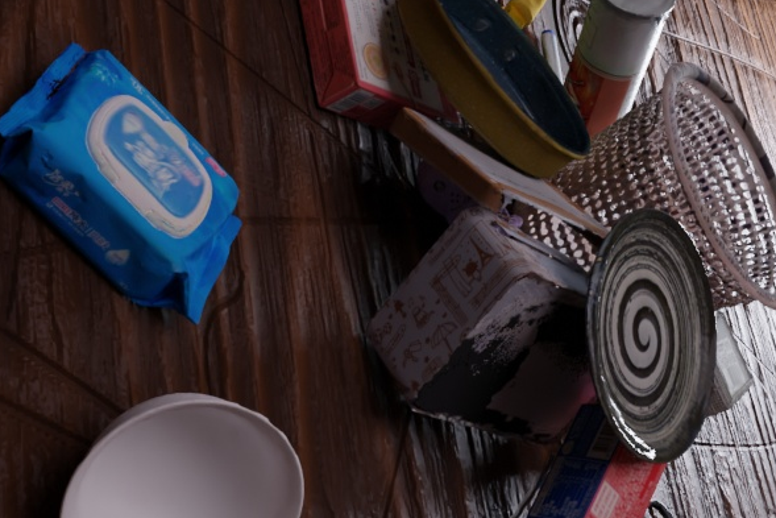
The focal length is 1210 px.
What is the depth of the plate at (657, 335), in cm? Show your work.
Edge pixels: (641, 209), (659, 463)
Actual span ~ 17.9 cm
Apparent span = sqrt((659 - 641)**2 + (463 - 209)**2) = 255 px
Distance from the camera = focal length * actual span / apparent span = 1210 * 17.9 / 255 = 84.9 cm
